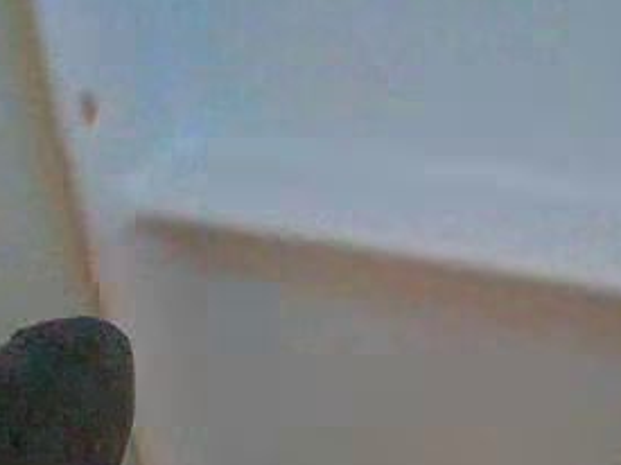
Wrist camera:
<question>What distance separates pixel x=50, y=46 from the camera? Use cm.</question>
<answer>The camera is 42.7 cm from pixel x=50, y=46.</answer>
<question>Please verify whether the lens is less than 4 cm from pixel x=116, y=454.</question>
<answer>no</answer>
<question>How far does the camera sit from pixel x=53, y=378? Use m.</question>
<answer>0.086 m or so.</answer>
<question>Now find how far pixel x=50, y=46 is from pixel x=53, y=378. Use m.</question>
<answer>Best guess: 0.365 m.</answer>
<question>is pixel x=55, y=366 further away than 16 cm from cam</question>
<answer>no</answer>
